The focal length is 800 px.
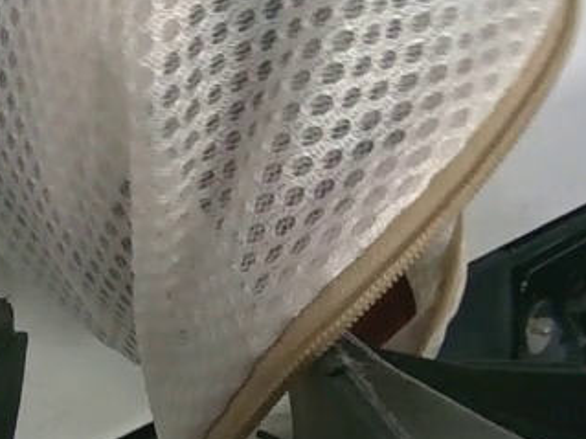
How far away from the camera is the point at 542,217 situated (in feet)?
1.48

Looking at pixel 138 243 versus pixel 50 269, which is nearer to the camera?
pixel 138 243

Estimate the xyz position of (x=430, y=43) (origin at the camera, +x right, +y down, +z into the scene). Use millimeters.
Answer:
(19, -25, 116)

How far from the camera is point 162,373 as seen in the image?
126mm

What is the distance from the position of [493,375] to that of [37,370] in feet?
0.43

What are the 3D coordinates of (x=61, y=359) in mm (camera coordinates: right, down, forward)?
(-70, 42, 233)

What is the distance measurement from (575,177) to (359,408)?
408 millimetres

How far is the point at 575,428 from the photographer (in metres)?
0.16

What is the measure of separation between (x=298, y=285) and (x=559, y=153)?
36.6cm

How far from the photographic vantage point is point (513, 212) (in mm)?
424

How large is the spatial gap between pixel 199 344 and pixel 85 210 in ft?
0.12

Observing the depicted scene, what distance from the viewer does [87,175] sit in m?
0.14

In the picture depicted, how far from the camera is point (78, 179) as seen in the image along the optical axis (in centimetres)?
13.7

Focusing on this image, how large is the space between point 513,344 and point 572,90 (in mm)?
139

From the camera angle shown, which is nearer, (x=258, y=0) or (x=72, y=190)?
(x=258, y=0)

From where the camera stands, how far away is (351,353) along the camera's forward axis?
4.48 inches

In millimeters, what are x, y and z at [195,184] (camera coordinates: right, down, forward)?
(-15, -5, 118)

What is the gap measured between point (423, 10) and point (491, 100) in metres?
0.02

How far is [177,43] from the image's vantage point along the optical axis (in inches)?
4.54

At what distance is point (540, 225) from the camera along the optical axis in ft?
1.48

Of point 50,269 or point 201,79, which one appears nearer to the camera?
point 201,79
